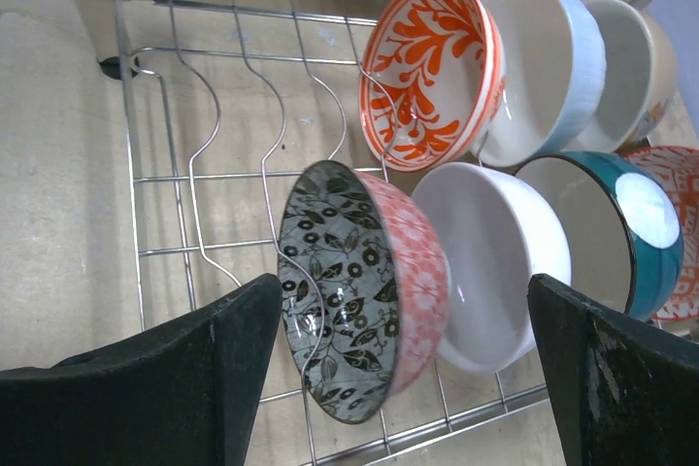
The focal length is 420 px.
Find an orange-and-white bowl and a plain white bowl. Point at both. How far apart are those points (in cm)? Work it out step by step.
Orange-and-white bowl: at (433, 55), depth ≈ 29.3 cm
Plain white bowl: at (493, 220), depth ≈ 20.3 cm
Gap across the image ≈ 12.2 cm
Depth gap = 29.3 − 20.3 = 9.0 cm
Distance = √(gap across the image² + depth gap²) = √(12.2² + 9.0²) = 15.2 cm
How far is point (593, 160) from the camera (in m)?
0.221
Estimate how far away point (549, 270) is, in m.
0.188
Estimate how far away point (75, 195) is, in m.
0.247
